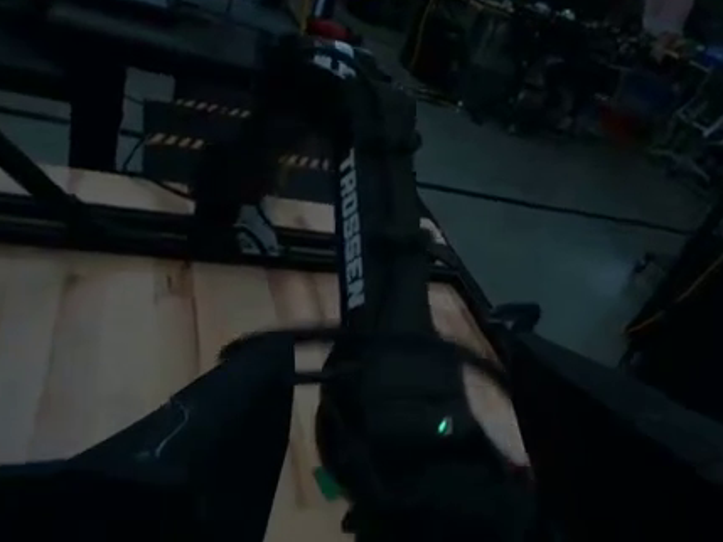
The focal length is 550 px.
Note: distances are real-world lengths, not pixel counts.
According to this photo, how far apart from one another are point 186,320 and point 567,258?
2965 millimetres

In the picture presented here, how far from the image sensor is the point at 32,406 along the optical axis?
1.496ft

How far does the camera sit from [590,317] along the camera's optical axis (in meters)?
2.743

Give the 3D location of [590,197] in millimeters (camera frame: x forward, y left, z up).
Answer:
(4186, -1751, 561)

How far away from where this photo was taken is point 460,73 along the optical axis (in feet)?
16.491

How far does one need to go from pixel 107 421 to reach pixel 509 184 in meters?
3.647

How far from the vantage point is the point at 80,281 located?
58.4 cm

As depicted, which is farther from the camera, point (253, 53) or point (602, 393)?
point (253, 53)

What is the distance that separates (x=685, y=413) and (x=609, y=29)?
549.5 centimetres

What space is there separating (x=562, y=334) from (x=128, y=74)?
2.197 metres

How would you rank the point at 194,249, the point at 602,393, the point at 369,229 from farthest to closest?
the point at 194,249, the point at 369,229, the point at 602,393

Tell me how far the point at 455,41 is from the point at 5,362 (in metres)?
5.251

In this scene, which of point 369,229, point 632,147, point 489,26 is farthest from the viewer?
point 632,147

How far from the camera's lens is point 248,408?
2.98 inches

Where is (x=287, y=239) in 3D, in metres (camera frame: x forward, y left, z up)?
(0.752, 0.102, 0.043)

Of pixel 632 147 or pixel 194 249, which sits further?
pixel 632 147

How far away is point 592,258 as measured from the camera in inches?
130.90

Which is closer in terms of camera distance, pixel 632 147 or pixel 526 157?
pixel 526 157

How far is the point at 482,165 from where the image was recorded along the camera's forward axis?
3.950m

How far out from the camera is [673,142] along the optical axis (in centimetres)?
524.9

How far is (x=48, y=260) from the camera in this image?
0.593m

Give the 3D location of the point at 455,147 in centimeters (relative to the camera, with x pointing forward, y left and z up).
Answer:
(406.1, -70.1, 92.1)

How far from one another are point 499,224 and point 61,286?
296.5 centimetres
